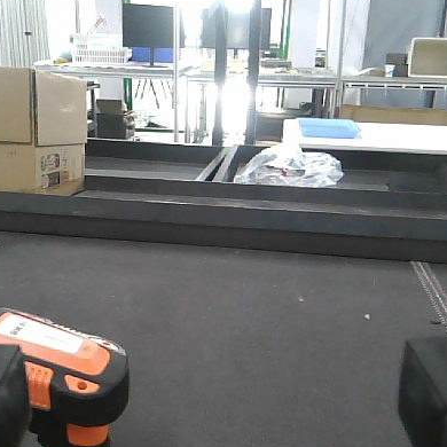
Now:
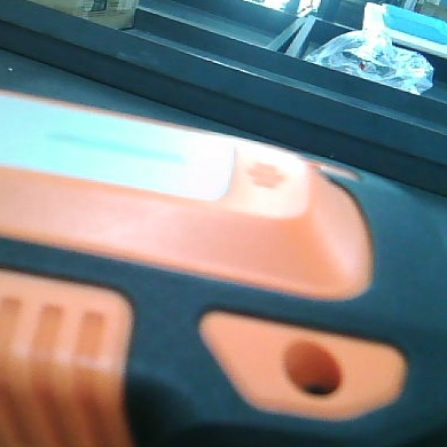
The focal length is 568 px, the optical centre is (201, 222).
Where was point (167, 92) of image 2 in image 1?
[115, 230]
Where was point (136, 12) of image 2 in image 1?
[85, 177]
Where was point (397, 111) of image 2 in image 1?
[299, 202]
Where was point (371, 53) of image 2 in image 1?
[284, 162]
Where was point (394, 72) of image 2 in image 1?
[305, 172]
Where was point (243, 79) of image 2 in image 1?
[168, 208]
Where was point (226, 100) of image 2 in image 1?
[158, 225]
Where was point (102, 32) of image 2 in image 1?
[58, 200]
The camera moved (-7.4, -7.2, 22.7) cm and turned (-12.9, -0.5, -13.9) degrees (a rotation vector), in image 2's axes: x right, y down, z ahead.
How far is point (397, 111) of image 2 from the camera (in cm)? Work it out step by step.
Match in image 1: (299, 202)
Lens distortion: small
Without the rotation = (299, 202) rotated by (12.9, 0.5, 13.9) degrees = (325, 98)
Shift in x = 325 - 397 = -72 px
Pixels from centre = 325 - 201 = 124 px
Depth = (focal length × move right - pixels from centre × move ahead) / shift = (568 × (-7.4) - 124 × 22.7) / (-72) = (-4203.2 - 2814.8) / (-72) = -7018 / (-72) = 97.5 cm
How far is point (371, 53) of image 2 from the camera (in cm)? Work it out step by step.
Match in image 1: (284, 162)
Lens distortion: small
Without the rotation = (284, 162) rotated by (12.9, 0.5, 13.9) degrees = (322, 52)
Shift in x = 322 - 371 = -49 px
Pixels from centre = 322 - 201 = 121 px
Depth = (focal length × move right - pixels from centre × move ahead) / shift = (568 × (-7.4) - 121 × 22.7) / (-49) = (-4203.2 - 2746.7) / (-49) = -6949.9 / (-49) = 141.8 cm
